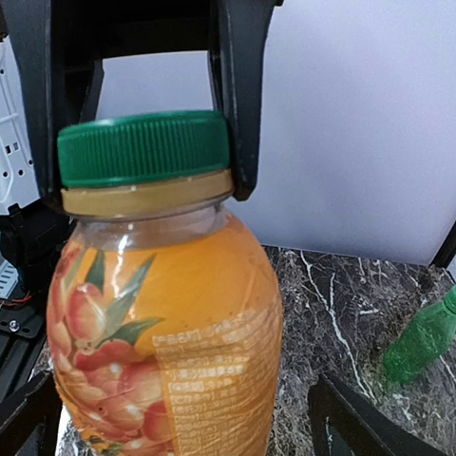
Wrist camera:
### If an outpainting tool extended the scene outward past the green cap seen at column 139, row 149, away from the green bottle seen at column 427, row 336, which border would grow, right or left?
left

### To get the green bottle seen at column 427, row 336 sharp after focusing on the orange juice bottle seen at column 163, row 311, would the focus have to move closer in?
no

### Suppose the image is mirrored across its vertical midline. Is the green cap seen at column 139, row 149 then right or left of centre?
right

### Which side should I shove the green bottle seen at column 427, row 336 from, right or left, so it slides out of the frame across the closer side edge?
left

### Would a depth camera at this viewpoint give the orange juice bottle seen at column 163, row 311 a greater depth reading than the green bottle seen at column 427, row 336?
no

